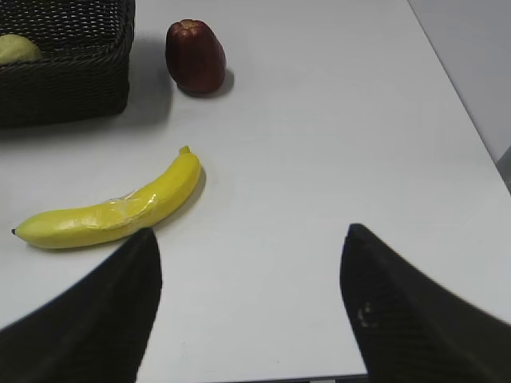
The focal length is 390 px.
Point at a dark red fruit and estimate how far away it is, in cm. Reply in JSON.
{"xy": [195, 56], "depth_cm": 48.1}
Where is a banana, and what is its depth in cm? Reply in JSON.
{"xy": [111, 211], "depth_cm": 37.4}
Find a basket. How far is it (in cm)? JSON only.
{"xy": [73, 84], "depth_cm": 43.4}
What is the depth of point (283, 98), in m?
0.51
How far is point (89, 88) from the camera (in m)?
0.44
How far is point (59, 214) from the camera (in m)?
0.38
